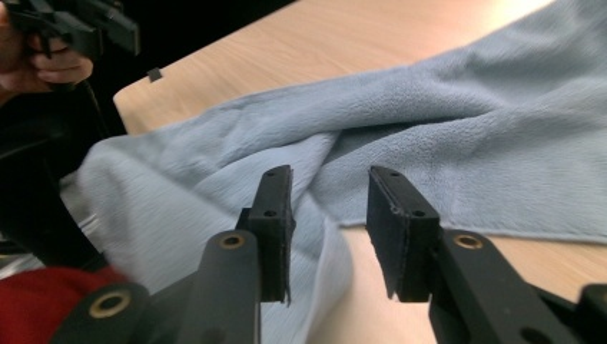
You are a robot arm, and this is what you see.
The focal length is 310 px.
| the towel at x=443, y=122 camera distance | 11 inches |
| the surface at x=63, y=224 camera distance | 17 inches |
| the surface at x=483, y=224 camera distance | 8 inches |
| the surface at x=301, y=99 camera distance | 13 inches |
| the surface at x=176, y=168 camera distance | 12 inches |
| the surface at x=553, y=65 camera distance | 11 inches |
